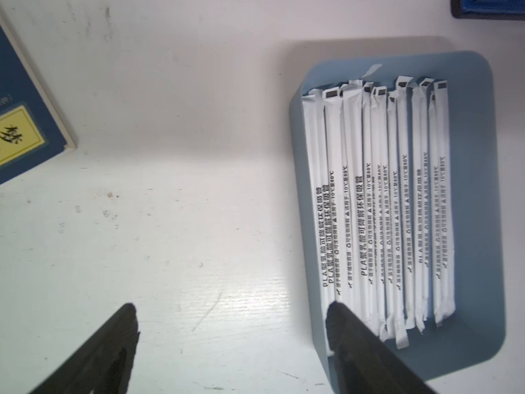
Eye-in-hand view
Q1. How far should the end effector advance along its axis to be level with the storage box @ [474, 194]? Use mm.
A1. Only counting the approach direction, the storage box @ [474, 194] is forward of the fingertip plane by 137mm.

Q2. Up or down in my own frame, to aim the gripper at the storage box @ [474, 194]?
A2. In the gripper's own frame, the vertical direction toward the storage box @ [474, 194] is down.

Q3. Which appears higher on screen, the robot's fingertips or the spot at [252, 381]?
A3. In the picture, the robot's fingertips appear higher than the spot at [252, 381].

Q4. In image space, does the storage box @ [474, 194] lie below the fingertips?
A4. No.

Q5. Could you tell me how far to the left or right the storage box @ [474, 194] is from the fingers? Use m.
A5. Relative to the jaws, the side-to-side position of the storage box @ [474, 194] is 0.233m right.

